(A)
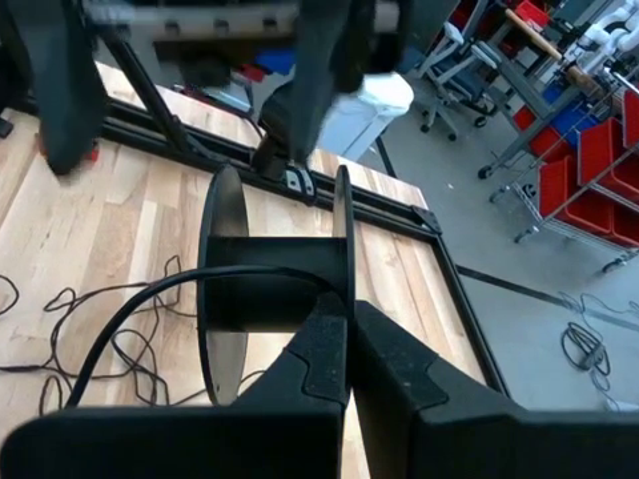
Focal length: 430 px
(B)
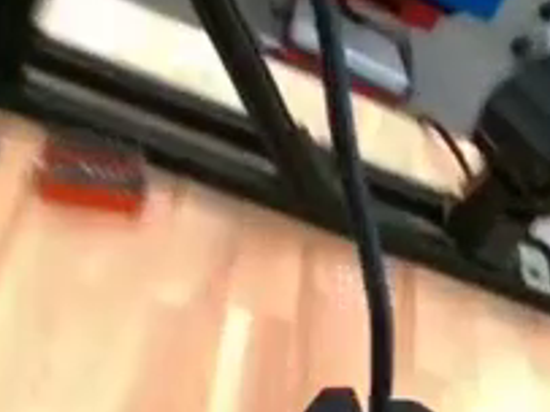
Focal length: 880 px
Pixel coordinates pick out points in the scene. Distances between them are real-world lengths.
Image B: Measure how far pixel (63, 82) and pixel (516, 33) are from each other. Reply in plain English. Close to 2.47 meters.
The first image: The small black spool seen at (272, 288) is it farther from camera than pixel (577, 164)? No.
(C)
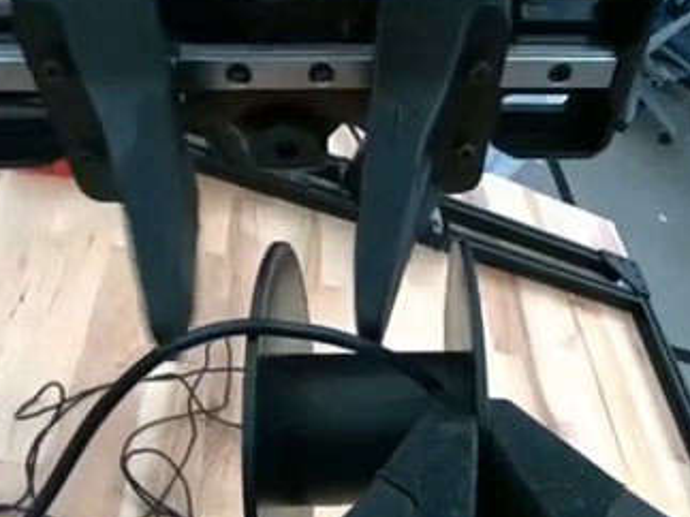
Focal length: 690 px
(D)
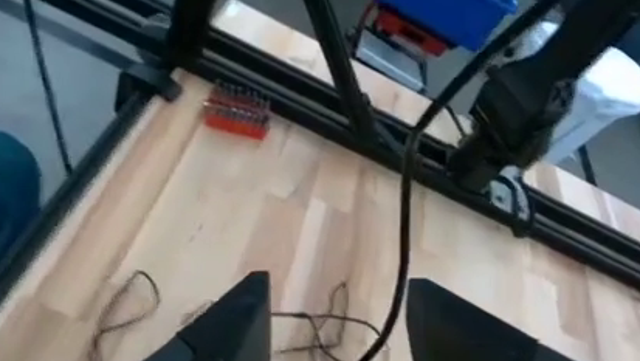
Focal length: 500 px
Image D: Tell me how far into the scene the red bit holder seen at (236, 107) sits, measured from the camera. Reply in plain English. I'd estimate 0.52 meters.
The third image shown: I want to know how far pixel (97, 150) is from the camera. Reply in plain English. The depth is 0.17 meters.
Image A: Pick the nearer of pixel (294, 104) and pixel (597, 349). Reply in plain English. That would be pixel (294, 104).
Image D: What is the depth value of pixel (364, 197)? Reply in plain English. It's 0.54 meters away.
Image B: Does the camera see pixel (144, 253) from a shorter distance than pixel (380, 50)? Yes.
